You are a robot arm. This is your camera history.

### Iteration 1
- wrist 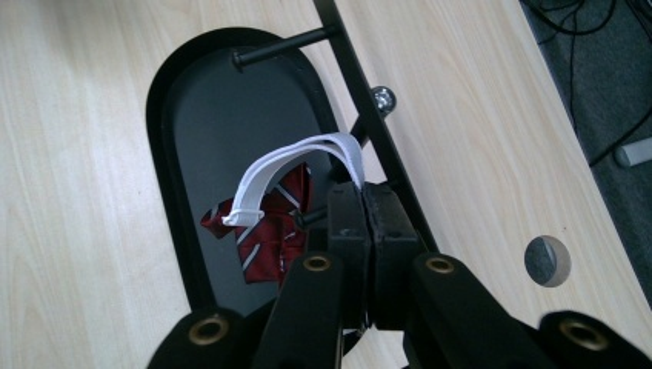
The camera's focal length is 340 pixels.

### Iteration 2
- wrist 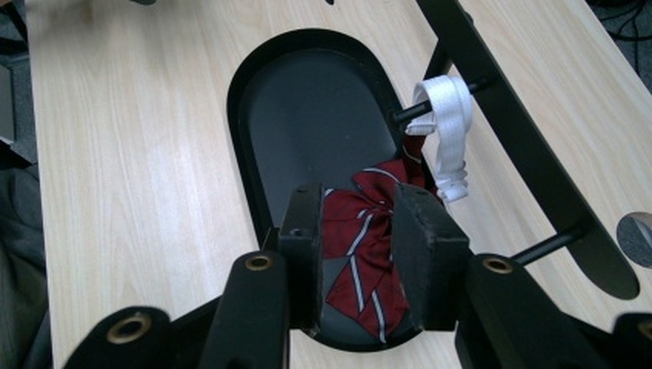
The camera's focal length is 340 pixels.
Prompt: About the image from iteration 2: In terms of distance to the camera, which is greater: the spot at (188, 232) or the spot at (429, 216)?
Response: The spot at (188, 232)

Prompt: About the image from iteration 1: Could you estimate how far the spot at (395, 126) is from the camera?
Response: 33.1 cm

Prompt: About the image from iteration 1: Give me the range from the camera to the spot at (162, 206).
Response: 29.4 cm

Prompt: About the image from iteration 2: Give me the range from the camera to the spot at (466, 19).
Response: 12.7 cm

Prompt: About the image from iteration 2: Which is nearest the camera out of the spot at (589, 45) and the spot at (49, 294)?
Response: The spot at (49, 294)

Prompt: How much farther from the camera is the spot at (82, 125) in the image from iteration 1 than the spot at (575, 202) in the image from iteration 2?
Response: 18.6 cm

